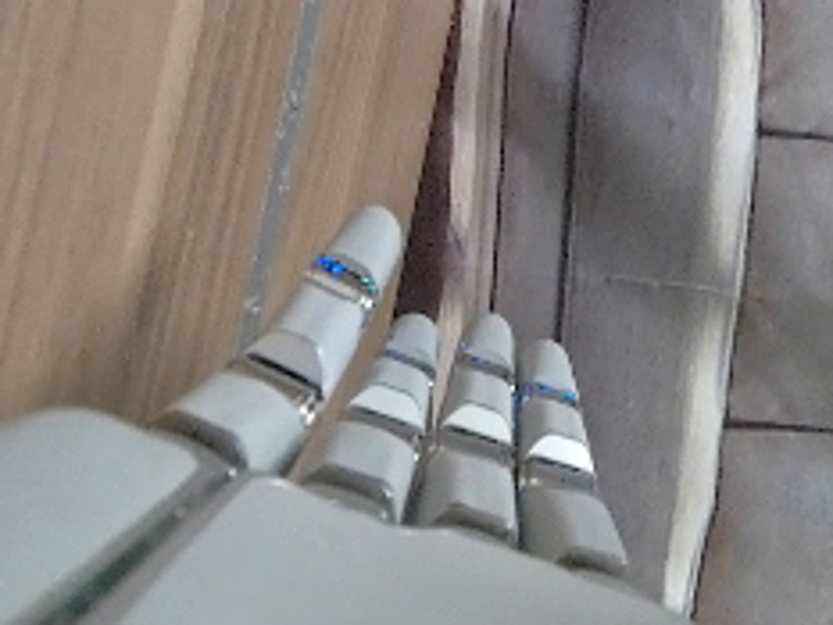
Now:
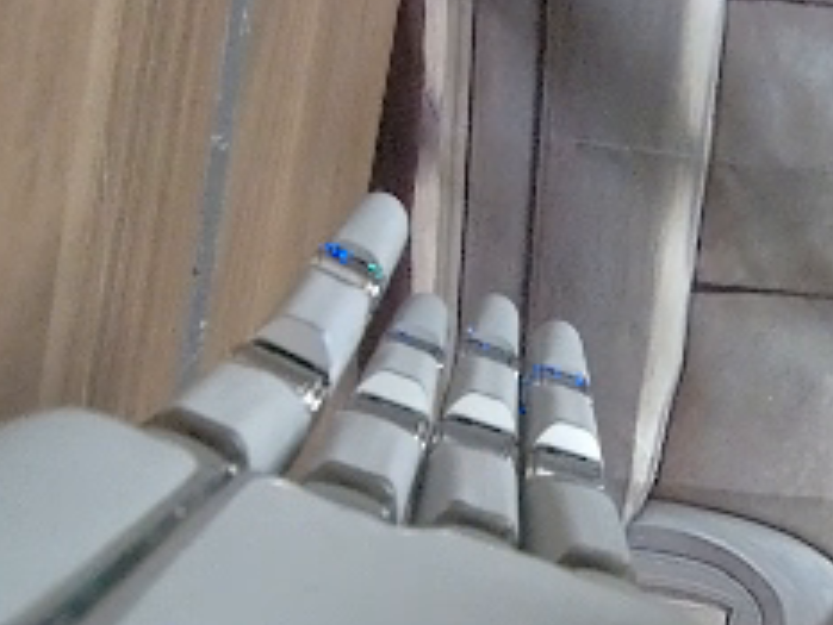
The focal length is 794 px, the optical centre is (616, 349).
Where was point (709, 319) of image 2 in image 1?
[742, 456]
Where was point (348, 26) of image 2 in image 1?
[381, 170]
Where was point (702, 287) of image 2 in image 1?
[734, 423]
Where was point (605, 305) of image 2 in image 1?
[633, 443]
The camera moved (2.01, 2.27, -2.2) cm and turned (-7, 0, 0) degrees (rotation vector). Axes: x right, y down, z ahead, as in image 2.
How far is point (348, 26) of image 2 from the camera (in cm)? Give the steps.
Match in image 1: (381, 170)
Lens distortion: small, but non-square pixels can throw off triangulation
Estimated depth ≈ 41.7 cm
